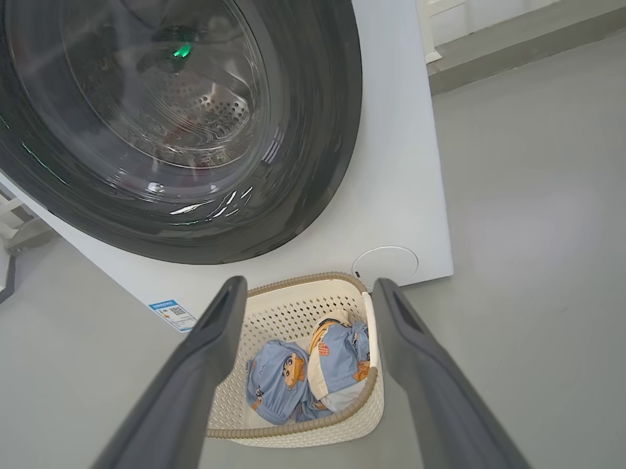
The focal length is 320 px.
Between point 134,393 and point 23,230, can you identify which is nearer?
point 134,393

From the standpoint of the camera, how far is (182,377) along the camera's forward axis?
0.222 feet

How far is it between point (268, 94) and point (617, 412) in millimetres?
535

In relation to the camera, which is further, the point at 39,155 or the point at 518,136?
the point at 518,136

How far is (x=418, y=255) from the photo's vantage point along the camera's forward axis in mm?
519

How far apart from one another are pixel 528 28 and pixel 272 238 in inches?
44.91

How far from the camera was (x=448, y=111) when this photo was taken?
3.196 ft

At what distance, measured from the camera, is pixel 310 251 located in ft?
1.697

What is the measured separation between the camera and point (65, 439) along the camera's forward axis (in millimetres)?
633

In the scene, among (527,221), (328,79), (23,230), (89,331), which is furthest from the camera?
(23,230)

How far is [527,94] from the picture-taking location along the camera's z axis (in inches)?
34.72

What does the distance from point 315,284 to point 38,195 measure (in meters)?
0.417

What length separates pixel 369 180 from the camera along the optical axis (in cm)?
42.5

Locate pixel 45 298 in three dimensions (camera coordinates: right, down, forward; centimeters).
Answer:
(-98.3, 23.4, 112.8)

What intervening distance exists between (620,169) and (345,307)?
56.9cm

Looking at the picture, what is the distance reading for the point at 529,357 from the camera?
0.439m

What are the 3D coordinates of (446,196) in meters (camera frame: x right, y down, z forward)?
(0.293, -0.083, 0.724)

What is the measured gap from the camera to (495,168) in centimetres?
72.7

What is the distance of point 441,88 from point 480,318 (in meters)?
0.826

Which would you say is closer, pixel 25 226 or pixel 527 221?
pixel 527 221

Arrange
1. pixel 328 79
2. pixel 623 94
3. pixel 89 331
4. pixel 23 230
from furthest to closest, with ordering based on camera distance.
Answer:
pixel 23 230 > pixel 89 331 > pixel 623 94 > pixel 328 79

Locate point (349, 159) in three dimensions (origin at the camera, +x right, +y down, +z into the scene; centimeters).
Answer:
(4.0, -8.2, 35.7)

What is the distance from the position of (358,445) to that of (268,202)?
13.79 inches
